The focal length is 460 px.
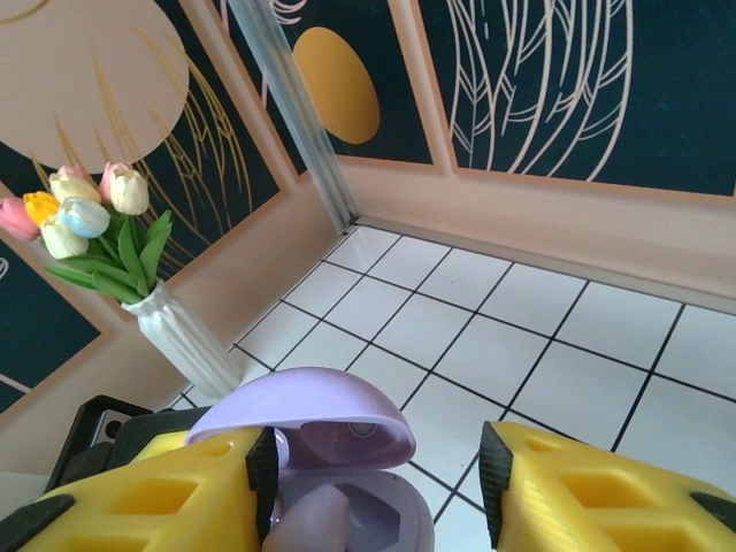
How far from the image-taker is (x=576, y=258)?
1.896ft

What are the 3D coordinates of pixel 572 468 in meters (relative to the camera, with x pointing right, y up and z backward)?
(0.031, -0.029, -0.069)

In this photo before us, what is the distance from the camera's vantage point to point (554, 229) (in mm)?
584

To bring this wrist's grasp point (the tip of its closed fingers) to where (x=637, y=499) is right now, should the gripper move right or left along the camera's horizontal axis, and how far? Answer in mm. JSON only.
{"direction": "right", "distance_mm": 37}

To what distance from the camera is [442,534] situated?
398 millimetres

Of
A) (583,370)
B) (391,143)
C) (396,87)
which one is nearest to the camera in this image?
(583,370)

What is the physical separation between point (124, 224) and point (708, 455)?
56.4 cm

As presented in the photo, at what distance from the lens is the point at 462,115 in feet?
1.840

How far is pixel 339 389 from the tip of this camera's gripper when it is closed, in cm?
1.6

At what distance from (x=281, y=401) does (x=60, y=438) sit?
69.1 cm

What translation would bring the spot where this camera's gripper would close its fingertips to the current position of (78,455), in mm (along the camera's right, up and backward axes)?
(-87, -17, -39)

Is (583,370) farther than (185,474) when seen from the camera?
Yes

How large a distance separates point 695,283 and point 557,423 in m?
0.230

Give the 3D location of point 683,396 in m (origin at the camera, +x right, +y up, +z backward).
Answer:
(0.290, -0.106, -0.413)

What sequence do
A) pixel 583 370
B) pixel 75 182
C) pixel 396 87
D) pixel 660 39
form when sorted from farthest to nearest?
pixel 396 87 > pixel 583 370 > pixel 75 182 > pixel 660 39

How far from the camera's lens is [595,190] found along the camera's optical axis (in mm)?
508

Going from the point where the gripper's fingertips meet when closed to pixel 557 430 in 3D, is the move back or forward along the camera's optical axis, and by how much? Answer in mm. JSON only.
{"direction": "forward", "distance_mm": 337}

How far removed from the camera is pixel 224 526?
0.216 feet

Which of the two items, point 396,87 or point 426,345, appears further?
point 396,87

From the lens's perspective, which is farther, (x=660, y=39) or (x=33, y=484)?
(x=660, y=39)

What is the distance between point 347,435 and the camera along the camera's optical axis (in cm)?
9.5

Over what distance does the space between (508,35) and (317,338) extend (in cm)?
43.2

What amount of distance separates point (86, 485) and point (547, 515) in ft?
0.216

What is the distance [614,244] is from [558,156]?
12.7cm

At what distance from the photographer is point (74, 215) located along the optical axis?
1.316ft

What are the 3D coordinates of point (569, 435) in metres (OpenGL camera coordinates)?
(0.189, -0.145, -0.422)

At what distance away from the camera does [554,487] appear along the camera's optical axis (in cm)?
6.4
